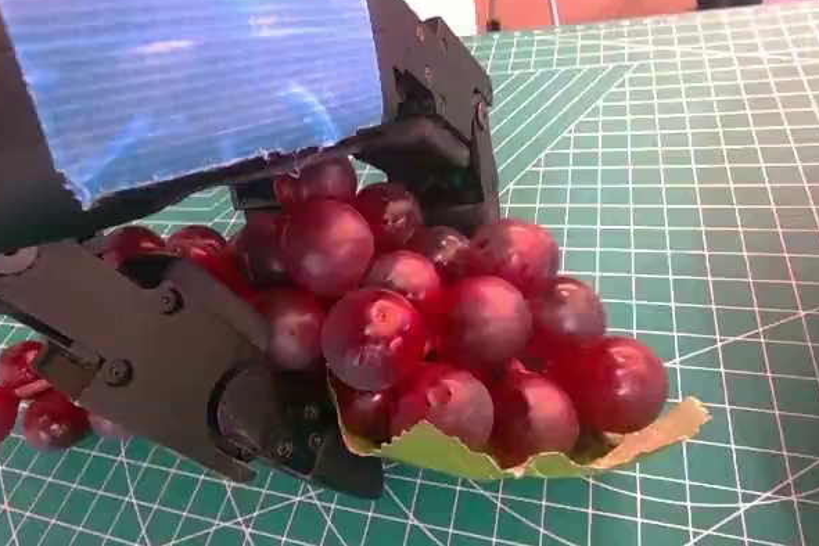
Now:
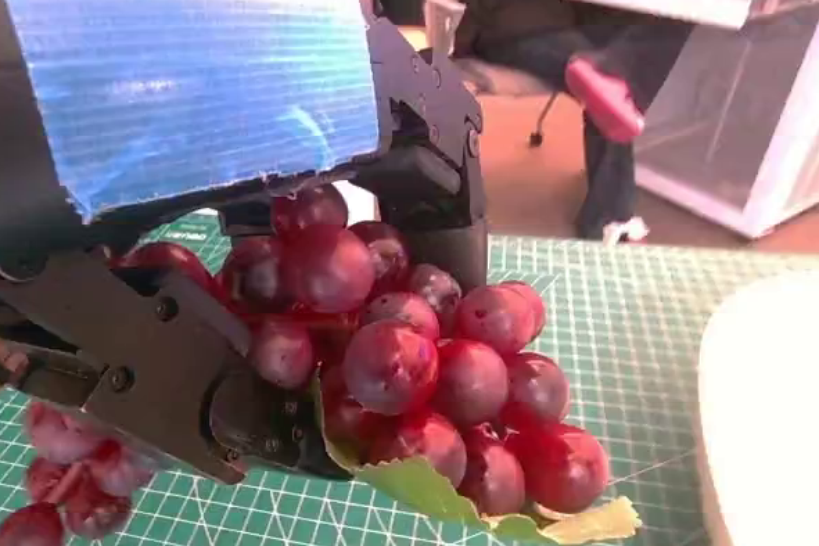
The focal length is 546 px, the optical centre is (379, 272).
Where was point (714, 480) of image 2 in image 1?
out of view
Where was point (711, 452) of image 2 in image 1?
out of view
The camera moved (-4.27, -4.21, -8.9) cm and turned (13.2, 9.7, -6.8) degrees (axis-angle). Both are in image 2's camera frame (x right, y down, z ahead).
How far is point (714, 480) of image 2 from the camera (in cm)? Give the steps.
Match in image 1: out of view, so can't triangulate
Depth by eye ~ 17.8 cm
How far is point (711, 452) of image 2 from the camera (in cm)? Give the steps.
Match in image 1: out of view, so can't triangulate
Depth by eye ~ 18.6 cm
